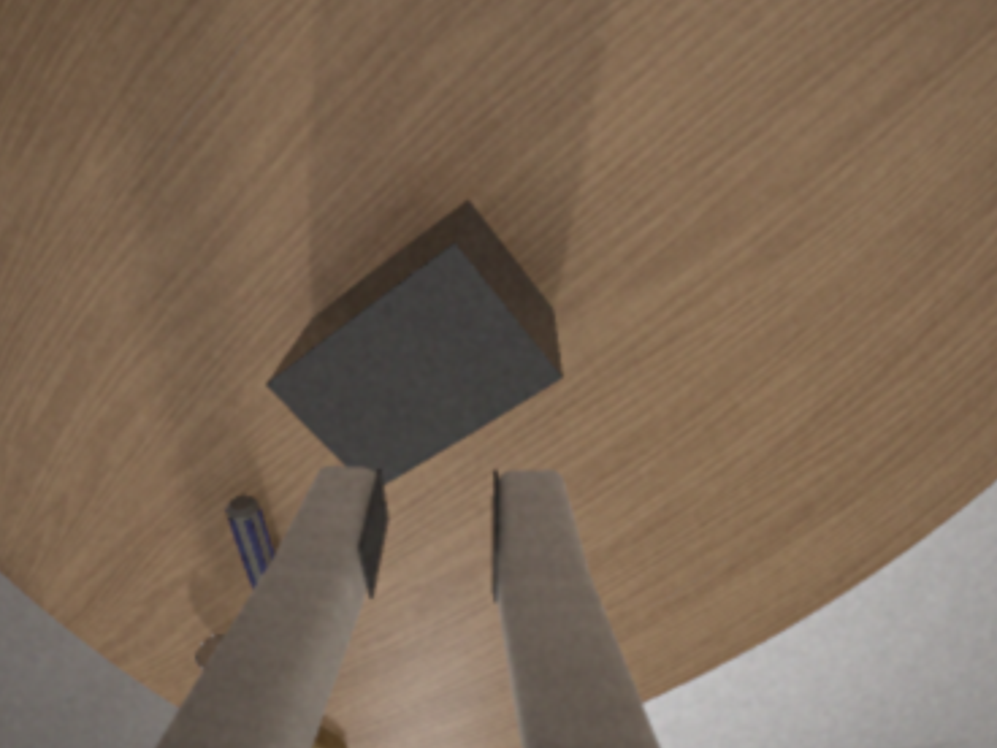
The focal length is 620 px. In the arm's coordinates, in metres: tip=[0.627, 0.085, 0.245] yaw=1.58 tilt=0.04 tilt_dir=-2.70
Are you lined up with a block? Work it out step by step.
Block: pixel (421, 350)
Spot straight below the gripper: (488, 205)
Gap right in the picture ≈ -0.020 m
Gap up in the picture ≈ -0.034 m
Picture right, in the arm's axes = (cos(yaw), sin(yaw)) = (cos(1.58), sin(1.58)) = (-0.009, 1.000)
Picture up, in the arm's axes = (-sin(yaw), cos(yaw)) = (-1.000, -0.009)
Move = gap right × picture right + gap up × picture up = -0.020 × (-0.009, 1.000) + (-0.034) × (-1.000, -0.009) = (0.034, -0.020) m
Target = tip + move = (0.627, 0.085) + (0.034, -0.020) = (0.661, 0.065) m
Length of the move = √(0.034² + (-0.020)²) = 0.039 m
Lined up (within 0.02 m)? 0.039 ≥ 0.02, so no
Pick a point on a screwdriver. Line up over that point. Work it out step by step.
Screwdriver: pixel (250, 535)
Spot straight below the gripper: (488, 205)
Gap right in the picture ≈ -0.130 m
Gap up in the picture ≈ -0.169 m
Picture right, in the arm's axes = (cos(yaw), sin(yaw)) = (cos(1.58), sin(1.58)) = (-0.009, 1.000)
Picture up, in the arm's axes = (-sin(yaw), cos(yaw)) = (-1.000, -0.009)
Move = gap right × picture right + gap up × picture up = -0.130 × (-0.009, 1.000) + (-0.169) × (-1.000, -0.009) = (0.170, -0.128) m
Target = tip + move = (0.627, 0.085) + (0.170, -0.128) = (0.797, -0.043) m
Length of the move = √(0.170² + (-0.128)²) = 0.213 m
Lined up to begin with (within 0.02 m)? 0.213 ≥ 0.02, so no
